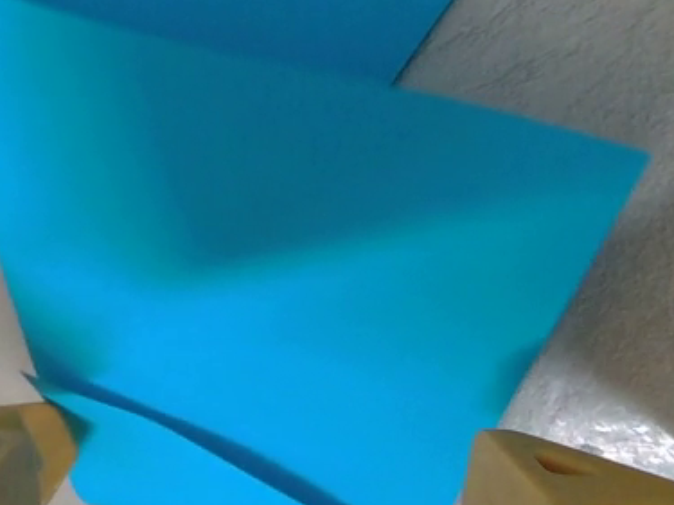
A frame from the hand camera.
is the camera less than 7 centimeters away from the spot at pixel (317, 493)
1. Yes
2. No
2
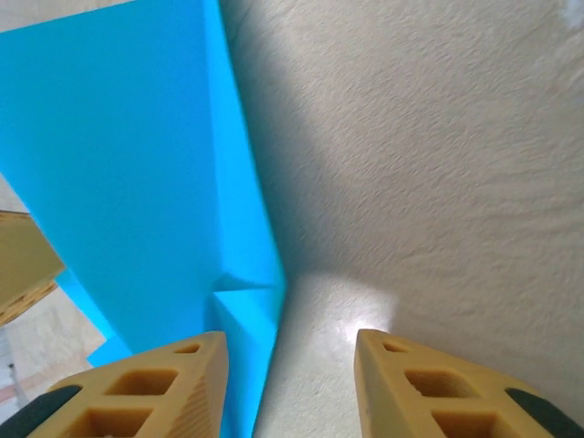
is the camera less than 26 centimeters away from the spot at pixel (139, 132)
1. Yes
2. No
1
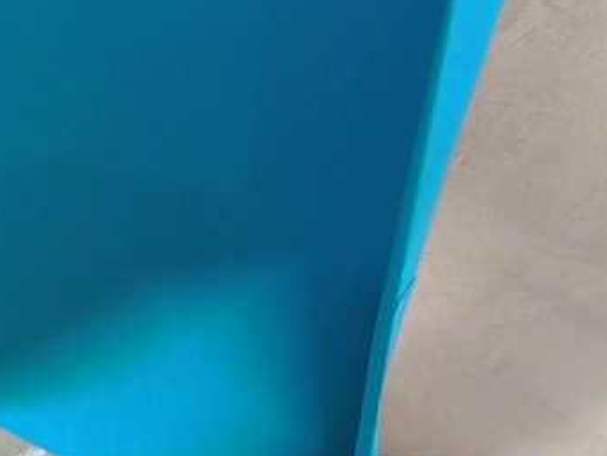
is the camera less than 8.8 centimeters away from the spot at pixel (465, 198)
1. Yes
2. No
2
